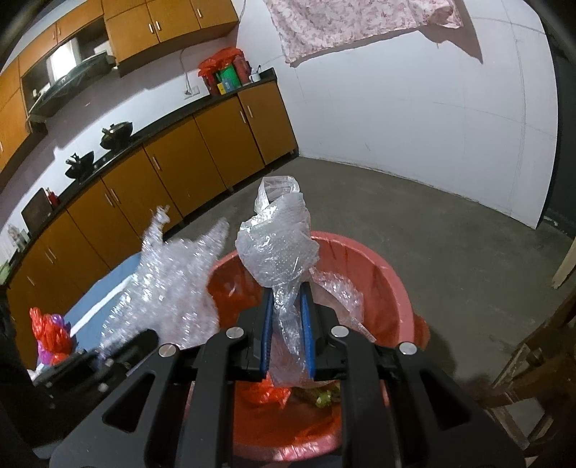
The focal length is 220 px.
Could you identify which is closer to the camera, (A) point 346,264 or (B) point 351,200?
(A) point 346,264

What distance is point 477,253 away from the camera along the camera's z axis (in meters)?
0.650

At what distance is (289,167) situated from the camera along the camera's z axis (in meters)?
1.824

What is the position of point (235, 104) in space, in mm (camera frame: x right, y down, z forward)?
(-396, -976, 1437)

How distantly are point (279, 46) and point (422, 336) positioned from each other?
5.972ft

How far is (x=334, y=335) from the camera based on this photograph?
2.89 inches

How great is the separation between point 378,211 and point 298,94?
108.3 centimetres

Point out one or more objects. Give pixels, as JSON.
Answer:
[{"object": "clear plastic bag", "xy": [279, 244]}]

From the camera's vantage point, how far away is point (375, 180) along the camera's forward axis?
1276 millimetres

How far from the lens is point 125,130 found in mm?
1204

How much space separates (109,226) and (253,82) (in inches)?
60.41

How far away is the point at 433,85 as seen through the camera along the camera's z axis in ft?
2.238

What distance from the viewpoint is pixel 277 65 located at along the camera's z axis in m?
1.377

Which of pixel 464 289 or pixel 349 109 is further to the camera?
pixel 349 109

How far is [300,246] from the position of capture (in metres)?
0.106

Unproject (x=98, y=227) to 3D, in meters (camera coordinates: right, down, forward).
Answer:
(-1.360, -0.051, 1.164)

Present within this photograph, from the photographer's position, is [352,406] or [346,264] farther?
[346,264]

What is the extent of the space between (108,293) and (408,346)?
508mm
